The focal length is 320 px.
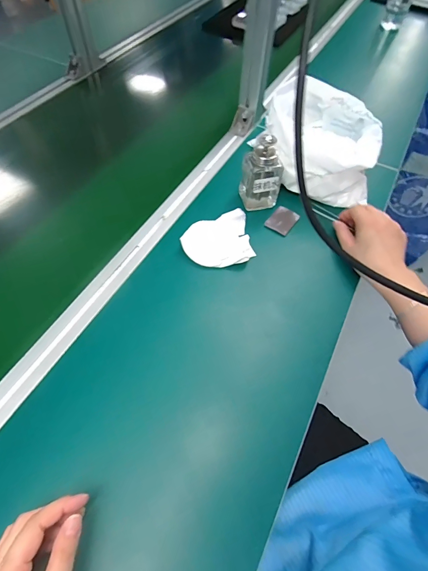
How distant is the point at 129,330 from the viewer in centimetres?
45.5

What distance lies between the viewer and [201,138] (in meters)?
1.257

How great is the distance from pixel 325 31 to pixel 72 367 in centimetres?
107.0

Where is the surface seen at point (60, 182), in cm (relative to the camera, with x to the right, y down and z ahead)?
(-50.5, -33.9, 106.9)

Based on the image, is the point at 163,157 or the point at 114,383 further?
the point at 163,157

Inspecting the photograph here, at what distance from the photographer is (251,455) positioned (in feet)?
1.401

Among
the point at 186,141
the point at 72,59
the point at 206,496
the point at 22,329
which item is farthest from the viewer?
the point at 186,141

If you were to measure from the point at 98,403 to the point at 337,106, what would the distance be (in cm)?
57.5

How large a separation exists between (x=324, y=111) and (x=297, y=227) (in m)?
0.227

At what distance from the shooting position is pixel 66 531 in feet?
0.905

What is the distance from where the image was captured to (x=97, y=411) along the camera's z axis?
0.396m

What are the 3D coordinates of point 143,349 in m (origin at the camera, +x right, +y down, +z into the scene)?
(-0.099, 0.089, 0.454)

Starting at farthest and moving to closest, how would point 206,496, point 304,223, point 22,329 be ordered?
point 22,329, point 304,223, point 206,496

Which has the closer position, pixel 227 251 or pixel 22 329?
pixel 227 251

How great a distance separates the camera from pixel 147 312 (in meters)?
0.472

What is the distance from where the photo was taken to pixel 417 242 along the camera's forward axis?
46.55 inches

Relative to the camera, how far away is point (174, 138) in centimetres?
126.7

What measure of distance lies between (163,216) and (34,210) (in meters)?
0.704

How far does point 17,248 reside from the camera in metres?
1.023

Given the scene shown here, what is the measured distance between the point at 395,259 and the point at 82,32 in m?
0.782

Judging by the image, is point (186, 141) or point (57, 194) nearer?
point (57, 194)

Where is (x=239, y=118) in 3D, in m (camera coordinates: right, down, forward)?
(0.053, -0.340, 0.661)

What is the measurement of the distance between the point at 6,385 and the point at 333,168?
53.4 centimetres
